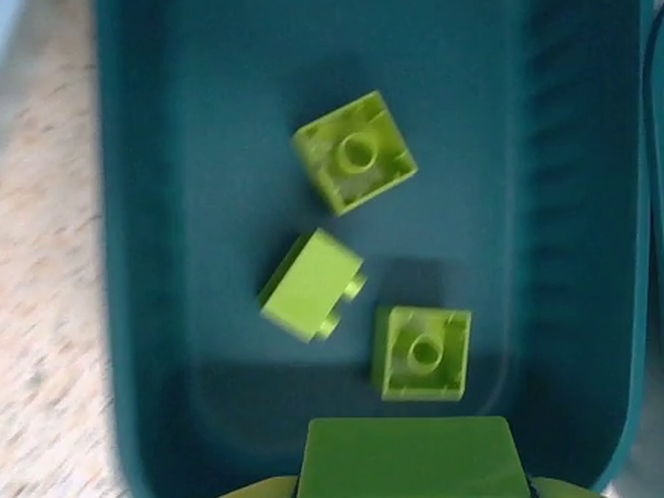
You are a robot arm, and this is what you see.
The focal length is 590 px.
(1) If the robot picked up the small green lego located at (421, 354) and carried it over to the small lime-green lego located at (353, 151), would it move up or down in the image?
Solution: Up.
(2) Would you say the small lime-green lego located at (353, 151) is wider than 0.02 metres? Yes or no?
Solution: Yes.
